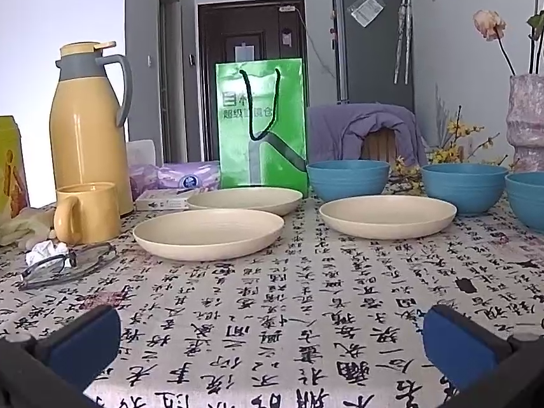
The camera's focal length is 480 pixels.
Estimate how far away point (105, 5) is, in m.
2.909
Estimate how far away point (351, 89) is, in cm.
345.5
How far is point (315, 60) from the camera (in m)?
5.077
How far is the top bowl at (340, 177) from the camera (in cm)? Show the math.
Real span ≈ 13.3 cm
Opposite edges: (310, 183), (389, 173)
Span in the image = sqrt((389 - 310)^2 + (183 - 173)^2) = 80 px
Depth = focal length * real span / span in the image = 480 * 13.3 / 80 = 79.8 cm
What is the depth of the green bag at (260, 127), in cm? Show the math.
Real span ≈ 16.8 cm
Opposite edges: (218, 129), (305, 126)
Span in the image = sqrt((305 - 218)^2 + (129 - 126)^2) = 87 px
Depth = focal length * real span / span in the image = 480 * 16.8 / 87 = 92.7 cm
